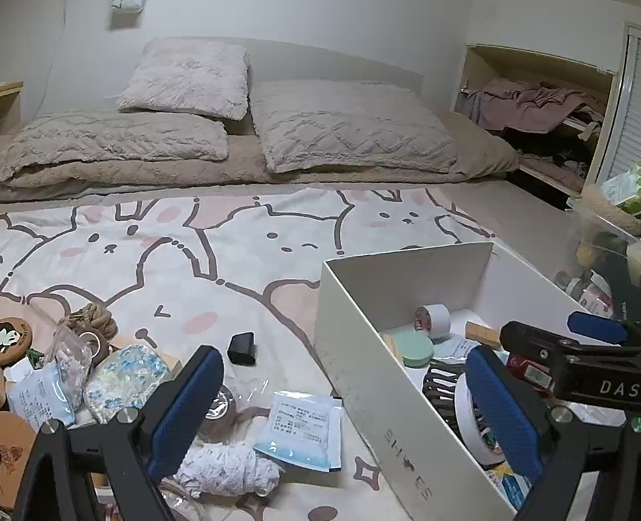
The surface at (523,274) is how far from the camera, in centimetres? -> 34.3 centimetres
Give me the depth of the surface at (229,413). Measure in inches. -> 9.2 inches
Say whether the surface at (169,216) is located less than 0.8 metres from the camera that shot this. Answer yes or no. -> Yes
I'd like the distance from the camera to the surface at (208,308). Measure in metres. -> 0.372 metres
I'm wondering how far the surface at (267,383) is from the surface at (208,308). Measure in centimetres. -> 13.2 centimetres
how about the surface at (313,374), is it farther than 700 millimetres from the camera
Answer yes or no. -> No
